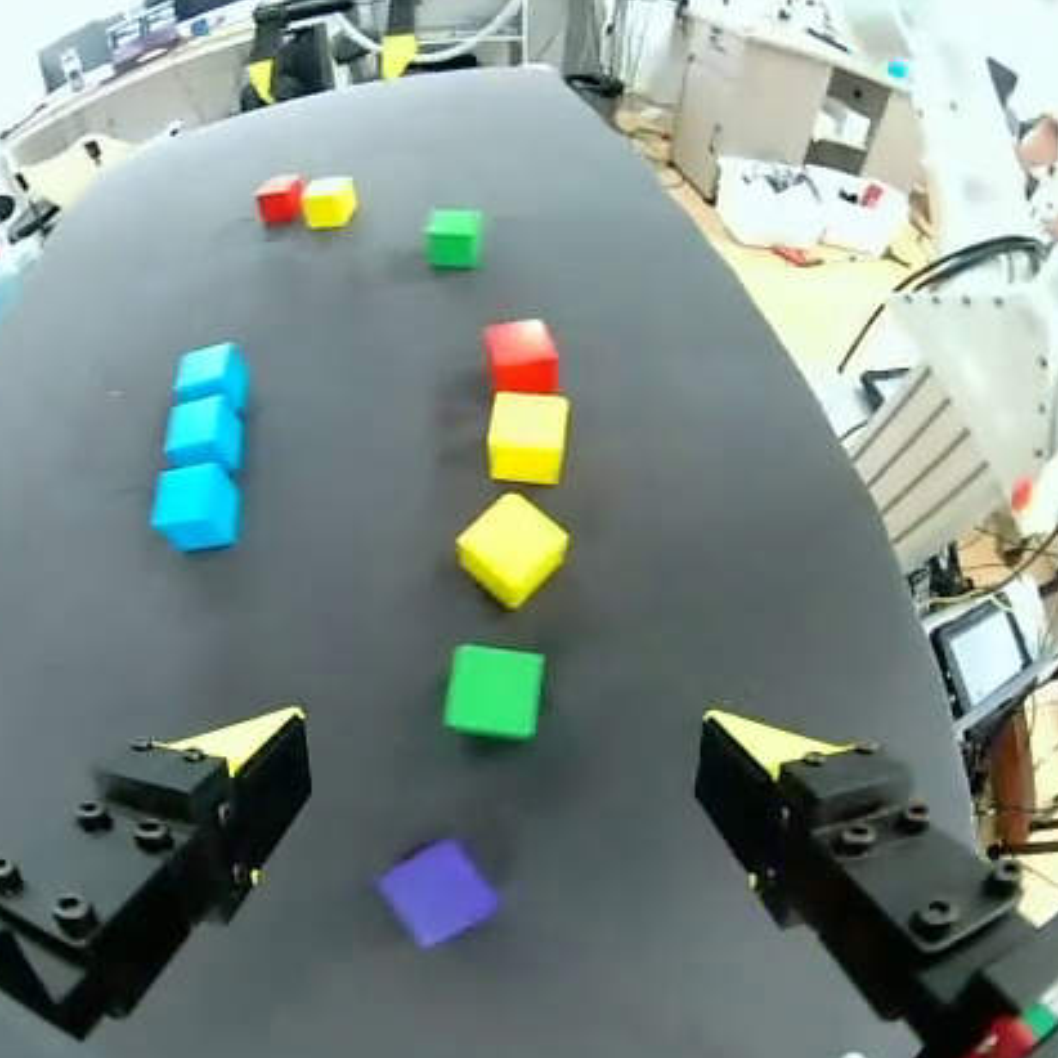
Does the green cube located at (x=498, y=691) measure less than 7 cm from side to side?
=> Yes
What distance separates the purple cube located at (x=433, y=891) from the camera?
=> 15.2 cm
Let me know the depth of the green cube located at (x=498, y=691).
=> 18.6 cm
